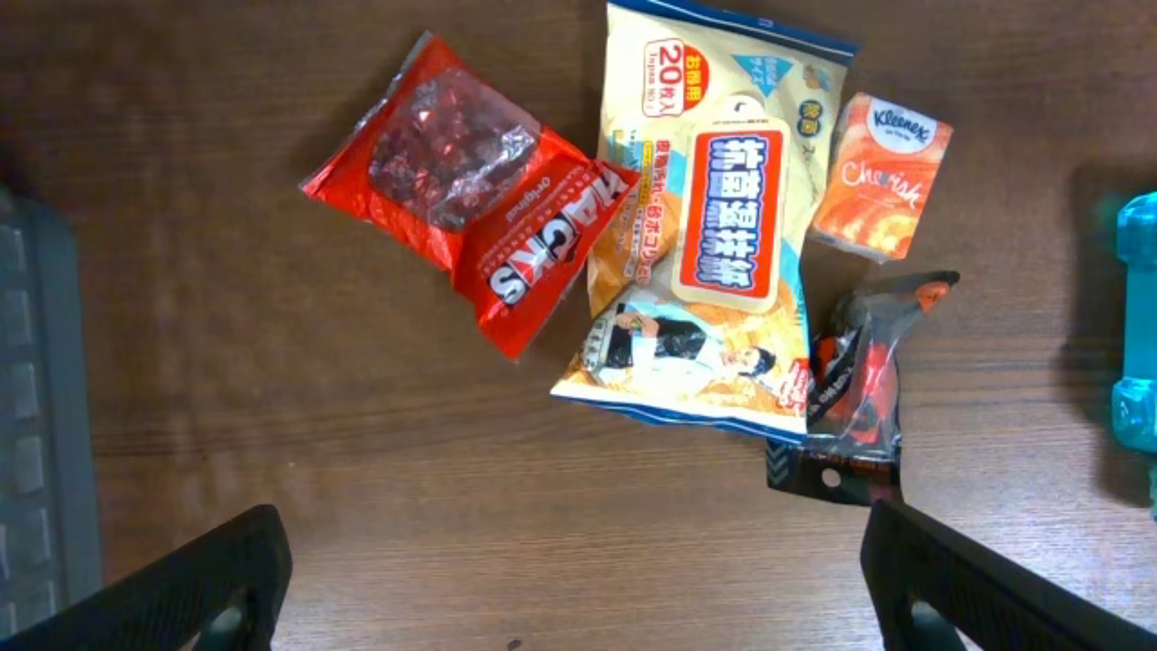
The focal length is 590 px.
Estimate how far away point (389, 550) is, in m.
0.338
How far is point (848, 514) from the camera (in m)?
0.332
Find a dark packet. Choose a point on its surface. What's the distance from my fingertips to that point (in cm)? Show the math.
Where the fingertips would meet: at (573, 534), depth: about 9.5 cm
Dark packet: at (841, 469), depth: about 31.8 cm
Ahead = object depth - fingertip depth = 31.8 - 9.5 = 22.3 cm
Right of the fingertips: about 14.4 cm
Down from the fingertips: about 4.4 cm
Straight-line distance = sqrt(ahead^2 + right^2 + down^2) = sqrt(22.3^2 + 14.4^2 + 4.4^2) = 26.9 cm
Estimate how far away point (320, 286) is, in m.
0.338
